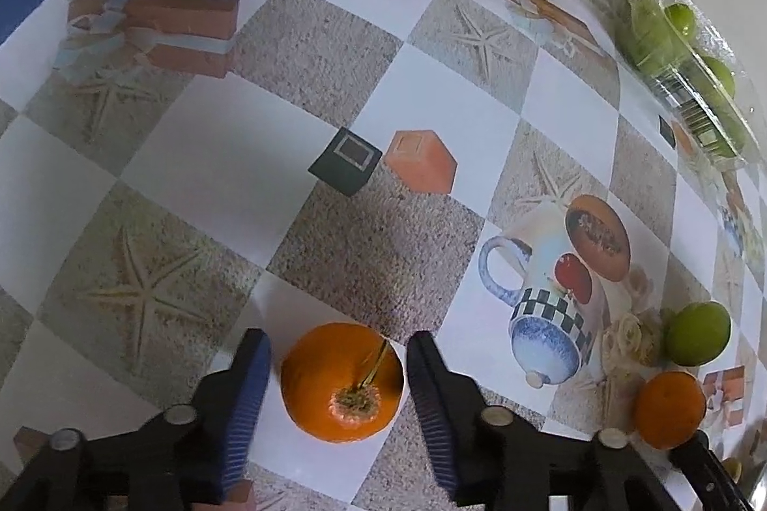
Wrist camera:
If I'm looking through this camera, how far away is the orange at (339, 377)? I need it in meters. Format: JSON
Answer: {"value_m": 0.101}
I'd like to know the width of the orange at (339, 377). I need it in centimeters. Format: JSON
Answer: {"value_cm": 3.5}
